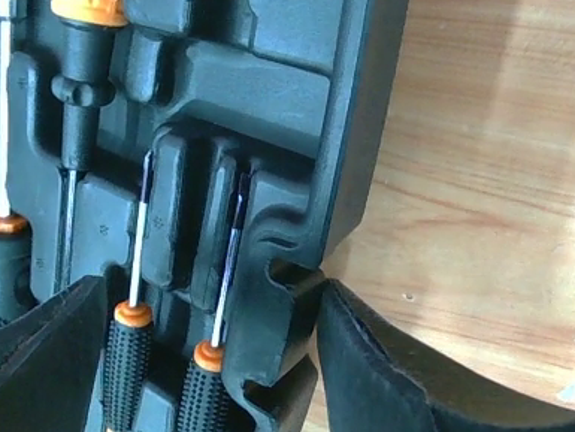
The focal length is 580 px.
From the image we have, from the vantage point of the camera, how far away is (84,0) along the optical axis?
141mm

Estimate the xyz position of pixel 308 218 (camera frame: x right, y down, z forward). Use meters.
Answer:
(0.004, 0.001, 0.128)

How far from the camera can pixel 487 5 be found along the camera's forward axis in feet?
0.47

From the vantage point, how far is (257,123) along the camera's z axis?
140 mm

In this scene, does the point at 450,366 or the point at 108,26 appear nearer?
the point at 450,366

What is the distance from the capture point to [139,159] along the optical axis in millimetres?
166

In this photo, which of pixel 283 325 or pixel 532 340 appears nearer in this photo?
pixel 283 325

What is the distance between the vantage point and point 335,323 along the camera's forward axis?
0.12 meters

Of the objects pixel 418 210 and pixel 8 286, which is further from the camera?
pixel 8 286

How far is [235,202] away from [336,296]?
0.109ft

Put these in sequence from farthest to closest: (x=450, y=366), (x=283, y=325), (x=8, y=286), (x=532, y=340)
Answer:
1. (x=8, y=286)
2. (x=532, y=340)
3. (x=283, y=325)
4. (x=450, y=366)

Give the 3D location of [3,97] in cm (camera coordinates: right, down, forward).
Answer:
(-8.6, -3.6, 16.9)

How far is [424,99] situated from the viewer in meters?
0.15

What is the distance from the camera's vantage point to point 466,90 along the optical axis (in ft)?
0.49

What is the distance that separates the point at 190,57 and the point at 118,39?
25 millimetres

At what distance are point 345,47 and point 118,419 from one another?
0.13m

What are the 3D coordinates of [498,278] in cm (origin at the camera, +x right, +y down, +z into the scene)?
(5.6, 1.7, 16.0)

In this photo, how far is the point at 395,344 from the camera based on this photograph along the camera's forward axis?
10.0 centimetres

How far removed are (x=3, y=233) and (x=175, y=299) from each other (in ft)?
0.22

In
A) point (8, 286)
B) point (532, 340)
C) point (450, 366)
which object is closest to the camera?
point (450, 366)

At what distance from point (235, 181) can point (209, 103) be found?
2.3 cm

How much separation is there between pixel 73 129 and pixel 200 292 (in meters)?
0.06

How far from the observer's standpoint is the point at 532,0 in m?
0.14
